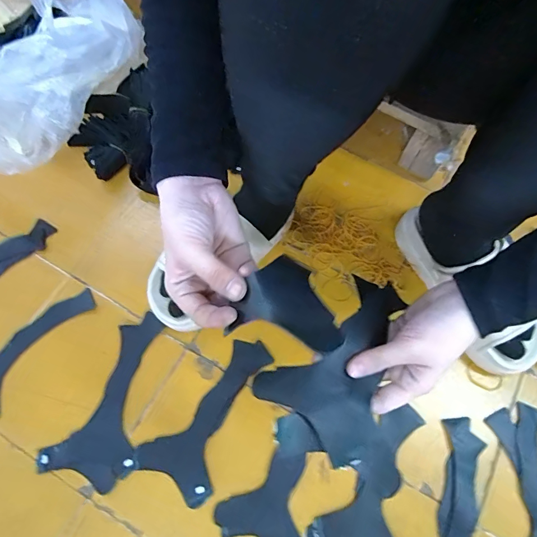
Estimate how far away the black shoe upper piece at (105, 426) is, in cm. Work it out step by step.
Endpoints: (148, 312), (45, 472)
Physical size ≈ 23.8 cm
Size in pixels = sqrt((148 - 45)^2 + (472 - 312)^2) = 190 px
Focal length ≈ 380 px
Depth = focal length * physical size / size in pixels = 380 * 23.8 / 190 = 47.6 cm
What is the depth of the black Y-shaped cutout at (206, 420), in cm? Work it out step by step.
Endpoints: (260, 342), (141, 470)
Physical size ≈ 21.7 cm
Size in pixels = sqrt((260 - 141)^2 + (470 - 342)^2) = 175 px
Depth = focal length * physical size / size in pixels = 380 * 21.7 / 175 = 47.1 cm
